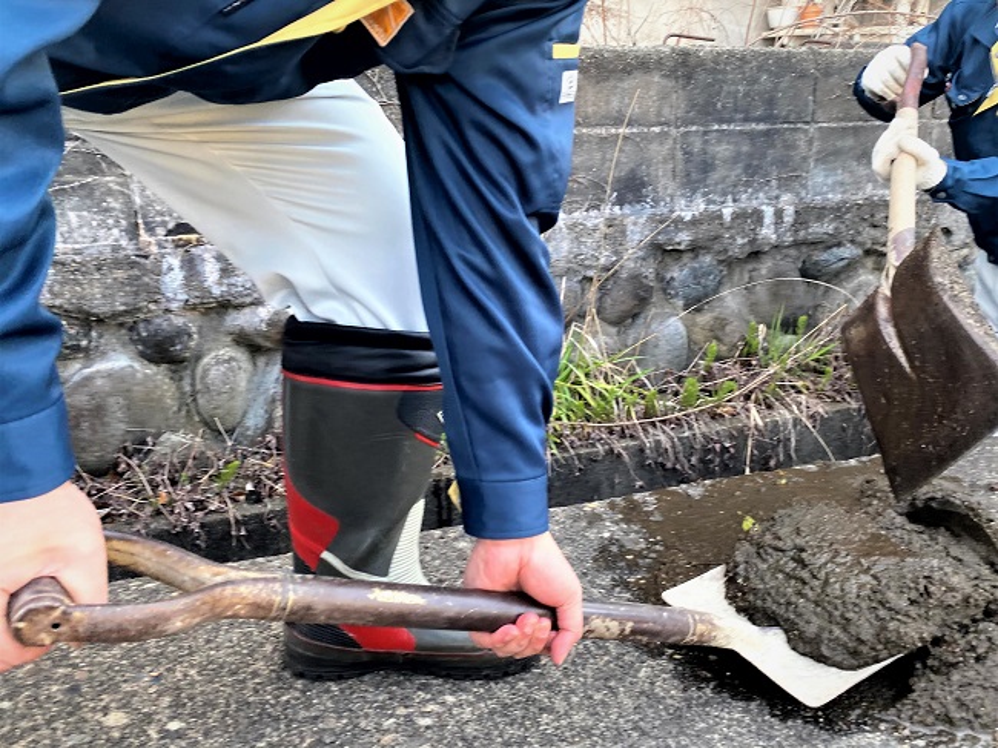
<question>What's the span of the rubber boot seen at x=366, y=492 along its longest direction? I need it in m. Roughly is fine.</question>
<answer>0.4</answer>
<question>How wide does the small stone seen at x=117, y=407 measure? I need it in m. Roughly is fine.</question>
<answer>0.2</answer>
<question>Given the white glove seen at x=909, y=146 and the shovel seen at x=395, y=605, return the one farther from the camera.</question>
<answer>white glove</answer>
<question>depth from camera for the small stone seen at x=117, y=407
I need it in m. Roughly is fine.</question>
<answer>2.2</answer>
